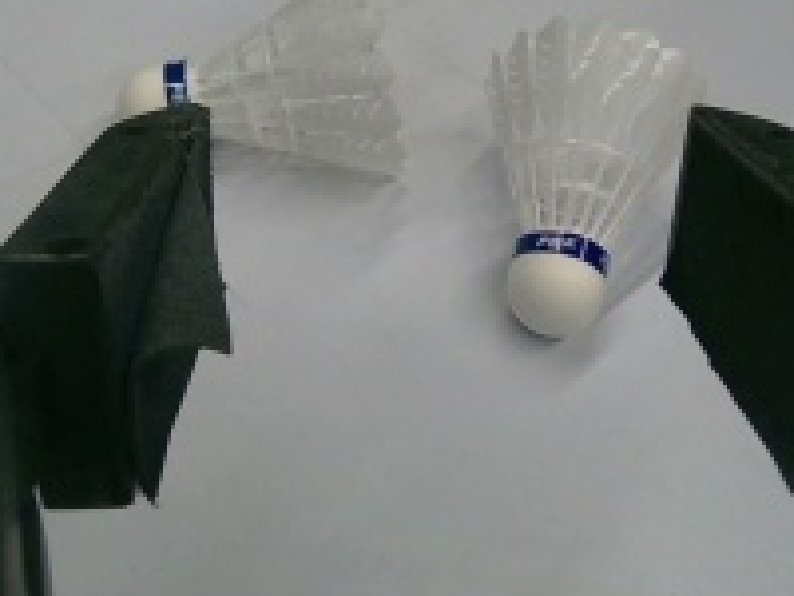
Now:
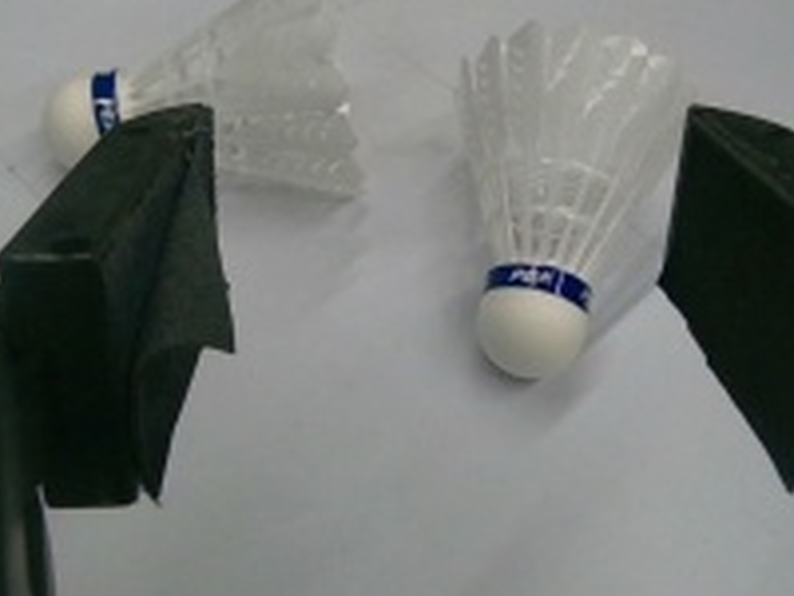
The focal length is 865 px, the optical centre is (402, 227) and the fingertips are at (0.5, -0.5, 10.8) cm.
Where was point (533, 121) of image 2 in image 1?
[558, 106]
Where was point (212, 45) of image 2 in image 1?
[268, 39]
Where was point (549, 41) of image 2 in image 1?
[573, 36]
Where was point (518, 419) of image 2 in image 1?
[543, 374]
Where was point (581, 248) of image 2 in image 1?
[601, 219]
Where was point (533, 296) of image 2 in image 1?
[558, 260]
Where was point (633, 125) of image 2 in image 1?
[648, 111]
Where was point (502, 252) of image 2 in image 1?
[529, 224]
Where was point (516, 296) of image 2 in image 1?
[543, 261]
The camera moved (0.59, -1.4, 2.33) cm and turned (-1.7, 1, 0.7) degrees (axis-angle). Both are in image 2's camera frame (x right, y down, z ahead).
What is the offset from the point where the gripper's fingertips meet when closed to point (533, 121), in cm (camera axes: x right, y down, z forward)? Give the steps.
In image 1: (558, 106)
Lens distortion: small
Corrected for the turn = (558, 106) rotated by (1.7, -1, -0.7) degrees = (541, 78)
Disparity in y = 78 − 121 = -43 px
Pixels from centre = 78 − 227 = -149 px
Depth = (focal length × move down − pixels from centre × move ahead) / disparity = (865 × (-1.4) − (-149) × 2.33) / (-43) = (-1211 − (-347.17)) / (-43) = -863.83 / (-43) = 20.1 cm
Right of the camera = (x − centre x) × depth / focal length = (533 − 402) × 20.1 / 865 = 3.0 cm
Down from the camera = (y − centre y) × depth / focal length = (121 − 227) × 20.1 / 865 = -2.5 cm
Offset = (right, down, depth) − fingertips = (3.0, -2.5, 20.1) − (0.5, -0.5, 10.8) = (2.5, -2.0, 9.3) cm
Would the fingertips close on that exact spot? no
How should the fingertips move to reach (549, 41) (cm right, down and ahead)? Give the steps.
In image 1: (573, 36)
Lens distortion: small
Corrected for the turn = (573, 36) rotated by (1.7, -1, -0.7) degrees = (556, 8)
Disparity in y = 8 − 41 = -33 px
Pixels from centre = 8 − 227 = -219 px
Depth = (focal length × move down − pixels from centre × move ahead) / disparity = (865 × (-1.4) − (-219) × 2.33) / (-33) = (-1211 − (-510.27)) / (-33) = -700.73 / (-33) = 21.2 cm
Right of the camera = (x − centre x) × depth / focal length = (549 − 402) × 21.2 / 865 = 3.6 cm
Down from the camera = (y − centre y) × depth / focal length = (41 − 227) × 21.2 / 865 = -4.6 cm
Offset = (right, down, depth) − fingertips = (3.6, -4.6, 21.2) − (0.5, -0.5, 10.8) = (3.1, -4.1, 10.4) cm
Would the fingertips close on that exact spot? no
